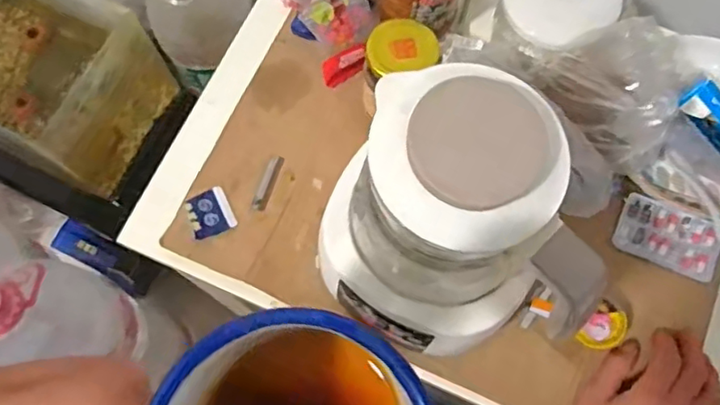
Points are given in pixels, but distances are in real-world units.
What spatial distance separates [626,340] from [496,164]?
11.02 inches

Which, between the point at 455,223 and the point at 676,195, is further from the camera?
the point at 676,195

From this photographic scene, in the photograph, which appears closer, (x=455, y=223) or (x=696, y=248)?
(x=455, y=223)

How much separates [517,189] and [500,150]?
0.077 ft

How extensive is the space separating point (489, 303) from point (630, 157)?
0.582ft

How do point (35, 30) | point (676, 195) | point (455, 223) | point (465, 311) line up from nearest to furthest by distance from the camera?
point (455, 223) → point (465, 311) → point (676, 195) → point (35, 30)

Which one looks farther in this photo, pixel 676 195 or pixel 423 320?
pixel 676 195

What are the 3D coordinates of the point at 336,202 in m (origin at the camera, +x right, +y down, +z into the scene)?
(-0.018, 0.000, 0.455)

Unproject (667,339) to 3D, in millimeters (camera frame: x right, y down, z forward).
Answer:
(250, 111, 486)

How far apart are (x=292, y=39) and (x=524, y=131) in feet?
1.103

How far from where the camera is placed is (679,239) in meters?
0.538

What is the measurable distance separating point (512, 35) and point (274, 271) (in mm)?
291

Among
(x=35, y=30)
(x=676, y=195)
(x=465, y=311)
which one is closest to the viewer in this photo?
(x=465, y=311)

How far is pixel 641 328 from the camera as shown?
0.512 m

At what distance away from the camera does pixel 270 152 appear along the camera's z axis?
1.847 feet

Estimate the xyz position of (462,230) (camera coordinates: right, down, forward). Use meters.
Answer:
(0.057, 0.015, 0.333)

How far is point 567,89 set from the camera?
493 mm

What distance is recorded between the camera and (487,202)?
31.9 centimetres

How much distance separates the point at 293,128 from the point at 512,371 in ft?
0.968

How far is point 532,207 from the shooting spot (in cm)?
32.8

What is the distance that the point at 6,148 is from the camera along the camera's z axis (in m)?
0.969

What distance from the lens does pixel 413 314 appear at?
0.437m

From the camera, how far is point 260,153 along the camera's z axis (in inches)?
22.10
